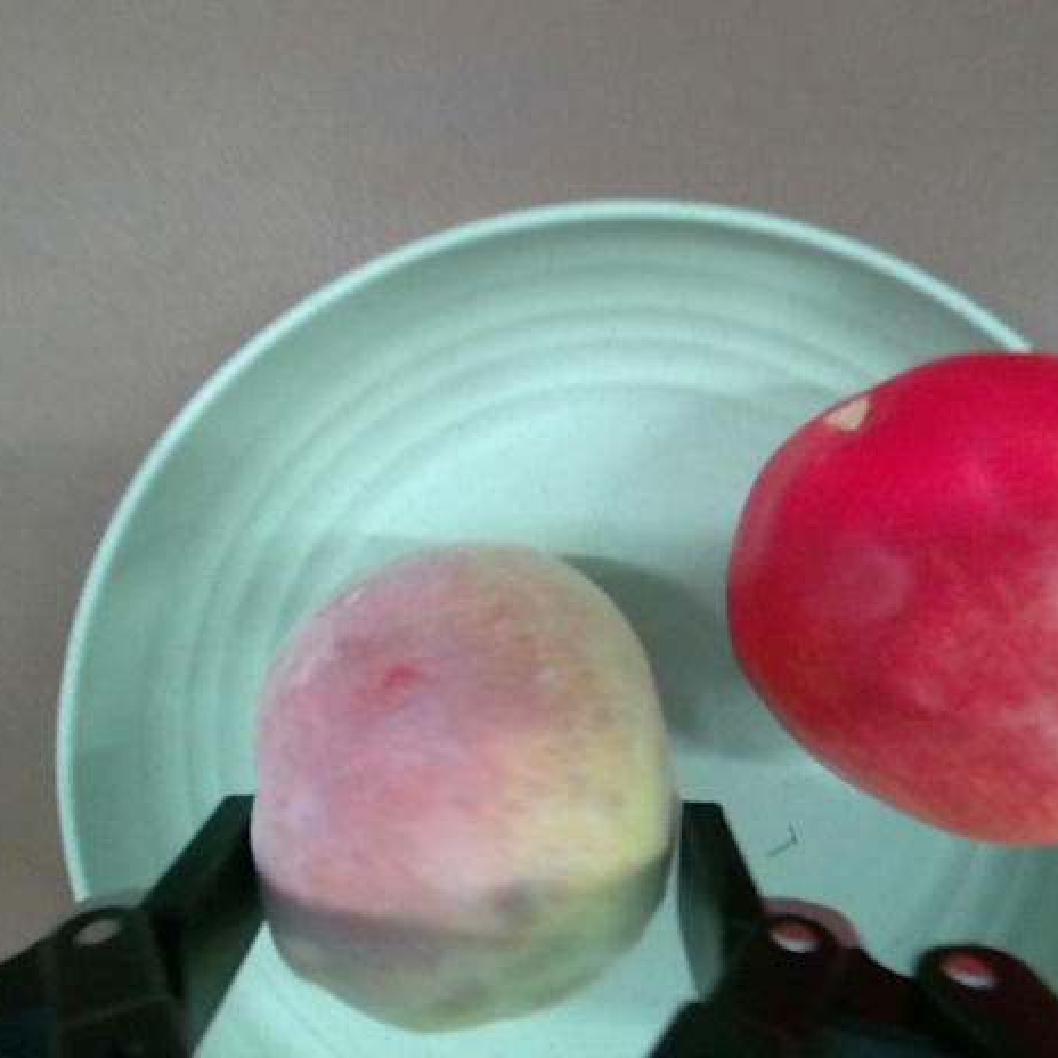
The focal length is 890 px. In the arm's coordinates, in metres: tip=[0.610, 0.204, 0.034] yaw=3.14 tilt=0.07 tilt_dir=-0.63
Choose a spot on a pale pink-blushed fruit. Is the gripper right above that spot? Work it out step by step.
Pale pink-blushed fruit: at (464, 785)
Where the gripper would land: (478, 835)
Offset right in the image ≈ 0.004 m
Offset up in the image ≈ 0.028 m
Image right, in the arm's axes = (cos(yaw), sin(yaw)) = (cos(3.14), sin(3.14)) = (-1.000, 0.002)
Image up, in the arm's axes = (-sin(yaw), cos(yaw)) = (-0.002, -1.000)
Move = offset right * image right + offset up * image up = 0.004 * (-1.000, 0.002) + 0.028 * (-0.002, -1.000) = (-0.004, -0.028) m
Target = tip + move = (0.610, 0.204) + (-0.004, -0.028) = (0.606, 0.176) m
Length of the move = sqrt((-0.004)^2 + (-0.028)^2) = 0.028 m
Lined up (within 0.02 m)? 0.028 >= 0.02, so no
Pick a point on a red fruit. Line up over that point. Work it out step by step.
Red fruit: at (999, 603)
Where the gripper would land: (478, 835)
Offset right in the image ≈ 0.073 m
Offset up in the image ≈ 0.051 m
Image right, in the arm's axes = (cos(yaw), sin(yaw)) = (cos(3.14), sin(3.14)) = (-1.000, 0.002)
Image up, in the arm's axes = (-sin(yaw), cos(yaw)) = (-0.002, -1.000)
Move = offset right * image right + offset up * image up = 0.073 * (-1.000, 0.002) + 0.051 * (-0.002, -1.000) = (-0.073, -0.051) m
Target = tip + move = (0.610, 0.204) + (-0.073, -0.051) = (0.537, 0.153) m
Length of the move = sqrt((-0.073)^2 + (-0.051)^2) = 0.089 m
Lined up before the move (within 0.02 m)? 0.089 >= 0.02, so no
